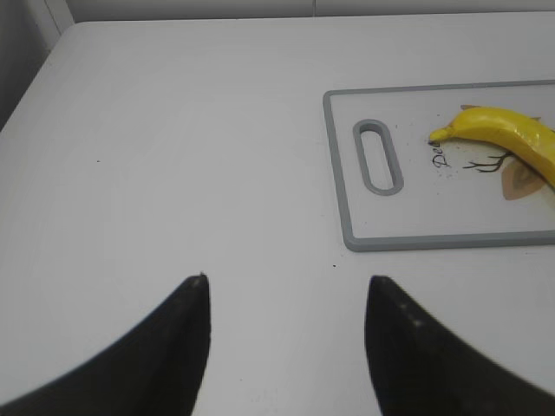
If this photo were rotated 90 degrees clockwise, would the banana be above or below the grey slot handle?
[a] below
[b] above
[a] below

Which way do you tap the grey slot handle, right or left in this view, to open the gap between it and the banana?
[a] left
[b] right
[a] left

